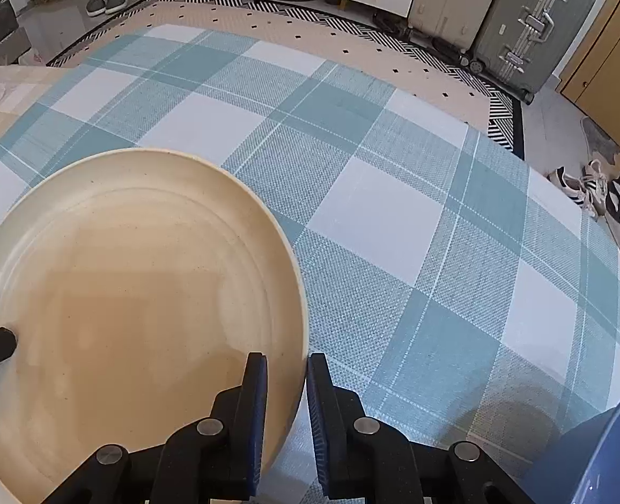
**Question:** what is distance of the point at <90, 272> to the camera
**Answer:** 15.0 cm

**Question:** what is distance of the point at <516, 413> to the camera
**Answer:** 17.9 cm

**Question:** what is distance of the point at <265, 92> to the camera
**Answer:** 27.5 cm

